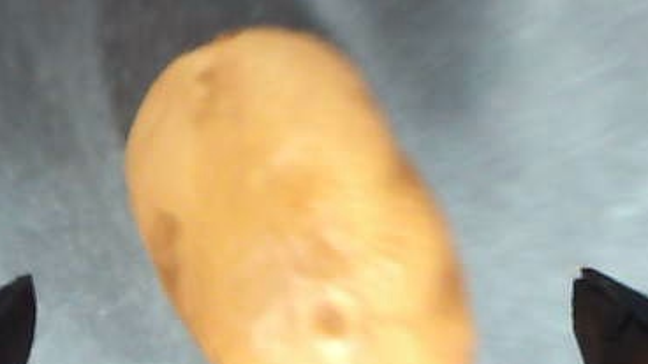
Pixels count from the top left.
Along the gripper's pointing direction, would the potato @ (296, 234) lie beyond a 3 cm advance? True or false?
False.
